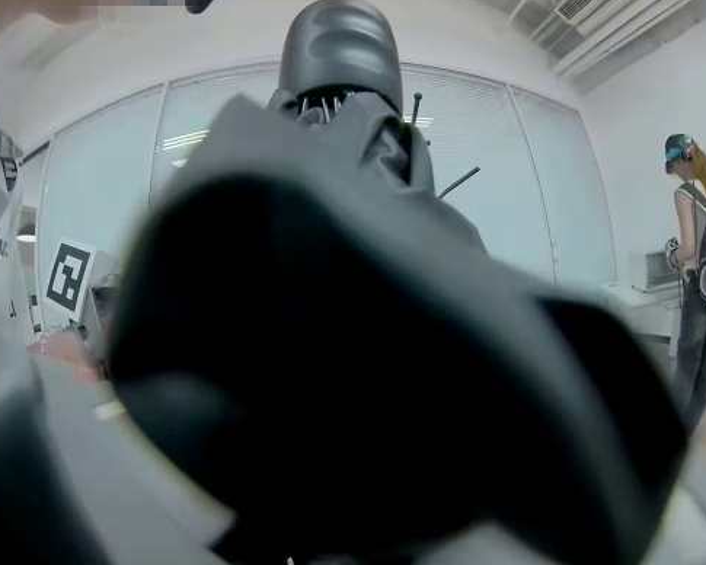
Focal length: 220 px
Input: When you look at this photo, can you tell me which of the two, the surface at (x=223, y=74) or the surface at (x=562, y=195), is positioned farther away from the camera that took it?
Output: The surface at (x=562, y=195).
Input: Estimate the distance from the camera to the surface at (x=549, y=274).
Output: 105.5 cm.
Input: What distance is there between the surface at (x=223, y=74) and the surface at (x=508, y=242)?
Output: 185.7 cm.
